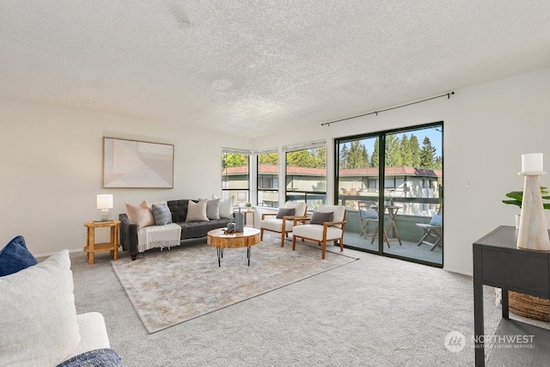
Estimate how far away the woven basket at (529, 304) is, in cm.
236.1
